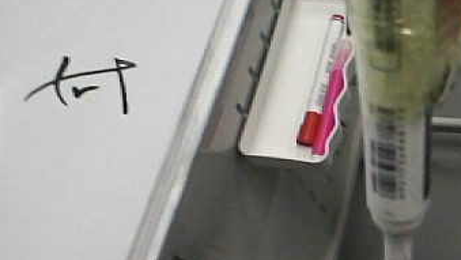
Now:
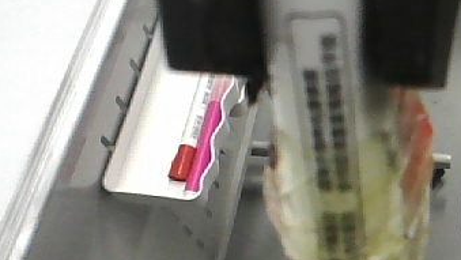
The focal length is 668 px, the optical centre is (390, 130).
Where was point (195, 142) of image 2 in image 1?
[320, 108]
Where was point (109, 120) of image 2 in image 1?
[243, 89]
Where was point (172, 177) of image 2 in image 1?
[299, 142]
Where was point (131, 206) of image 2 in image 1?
[263, 169]
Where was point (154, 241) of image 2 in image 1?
[283, 203]
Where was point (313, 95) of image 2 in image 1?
moved
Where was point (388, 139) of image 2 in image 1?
moved
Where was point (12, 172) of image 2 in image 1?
[164, 133]
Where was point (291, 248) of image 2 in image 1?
moved
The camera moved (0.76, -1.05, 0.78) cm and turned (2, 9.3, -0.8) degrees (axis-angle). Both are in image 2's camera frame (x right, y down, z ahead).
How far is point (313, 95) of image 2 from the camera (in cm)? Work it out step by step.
Match in image 1: it moved, so can't triangulate
Depth ≈ 7.0 cm
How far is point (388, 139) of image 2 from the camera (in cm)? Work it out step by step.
Match in image 1: it moved, so can't triangulate
Depth ≈ 7.9 cm
